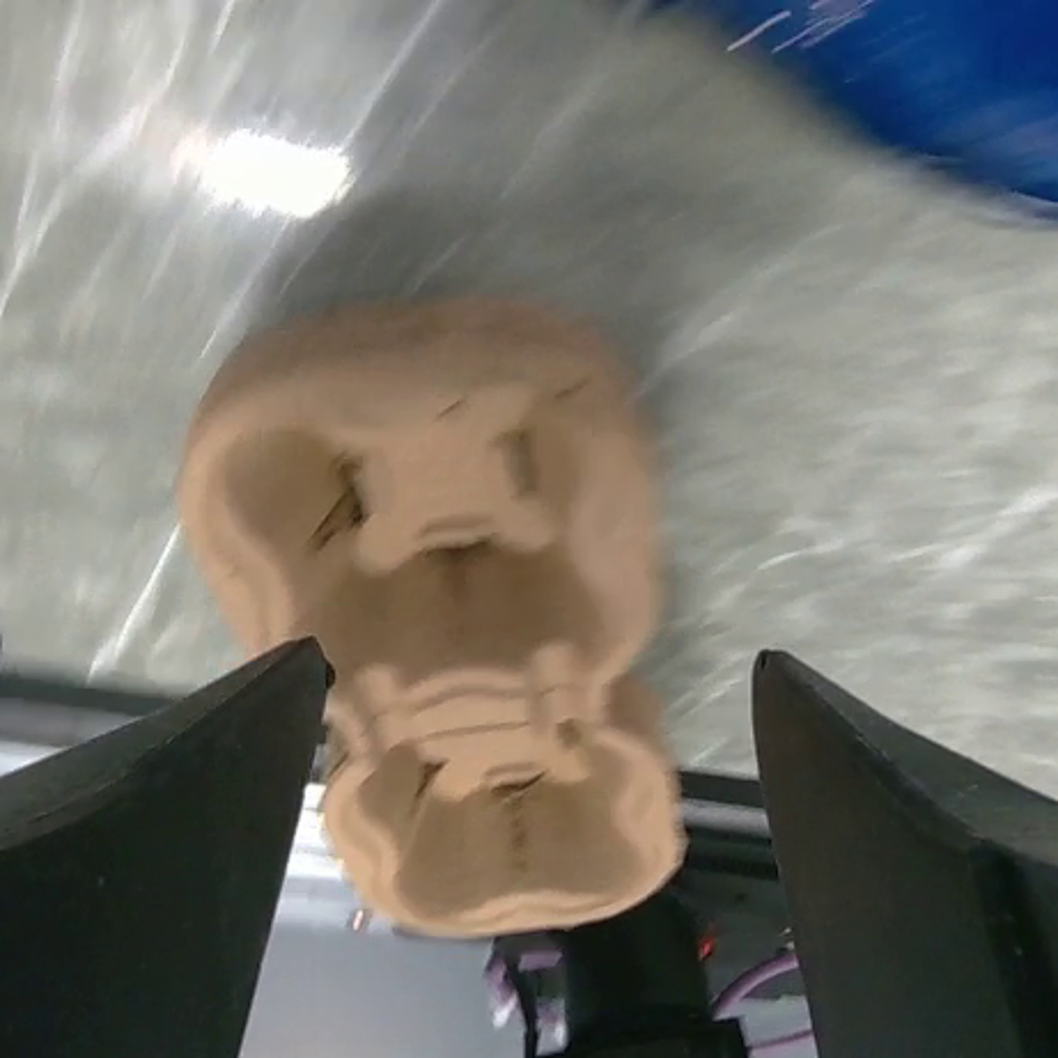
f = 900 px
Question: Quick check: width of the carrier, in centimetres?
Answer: ~10.2 centimeters

